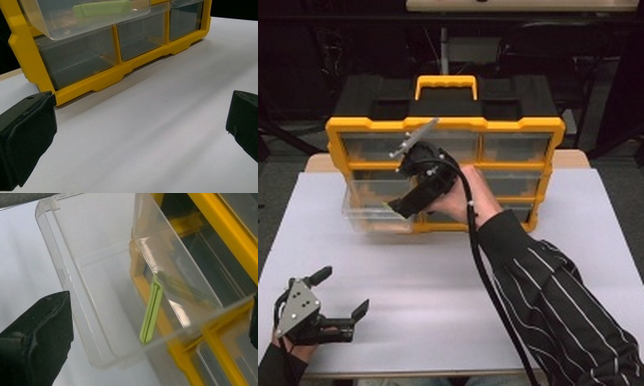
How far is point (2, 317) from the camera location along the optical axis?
319mm

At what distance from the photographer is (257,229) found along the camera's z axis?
12.8 centimetres

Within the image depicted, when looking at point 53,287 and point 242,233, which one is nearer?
point 242,233

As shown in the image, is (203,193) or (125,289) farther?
(125,289)

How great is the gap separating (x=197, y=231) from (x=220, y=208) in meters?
0.123

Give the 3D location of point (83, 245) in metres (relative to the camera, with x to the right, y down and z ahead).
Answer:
(-0.041, -0.040, 0.211)

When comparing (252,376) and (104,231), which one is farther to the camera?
(104,231)

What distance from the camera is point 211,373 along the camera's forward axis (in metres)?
0.209

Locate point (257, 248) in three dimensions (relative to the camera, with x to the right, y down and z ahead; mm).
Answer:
(75, -24, 130)

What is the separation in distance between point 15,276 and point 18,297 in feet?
0.117

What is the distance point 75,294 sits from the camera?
133 mm

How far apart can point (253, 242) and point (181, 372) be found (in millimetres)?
218

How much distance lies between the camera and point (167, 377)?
0.296m

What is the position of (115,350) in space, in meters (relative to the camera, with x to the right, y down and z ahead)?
(-0.017, 0.082, 0.308)

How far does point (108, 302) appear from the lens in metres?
0.338

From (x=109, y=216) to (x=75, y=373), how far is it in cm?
20.1

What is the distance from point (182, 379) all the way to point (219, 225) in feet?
0.726

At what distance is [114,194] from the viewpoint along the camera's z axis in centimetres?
18.0

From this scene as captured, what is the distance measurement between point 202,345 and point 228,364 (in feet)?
0.097

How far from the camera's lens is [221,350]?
19.5cm

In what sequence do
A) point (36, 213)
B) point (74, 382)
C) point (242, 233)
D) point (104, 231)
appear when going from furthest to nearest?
point (74, 382)
point (104, 231)
point (36, 213)
point (242, 233)

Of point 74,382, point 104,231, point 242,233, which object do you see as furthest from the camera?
point 74,382

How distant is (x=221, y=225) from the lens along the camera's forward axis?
142 mm
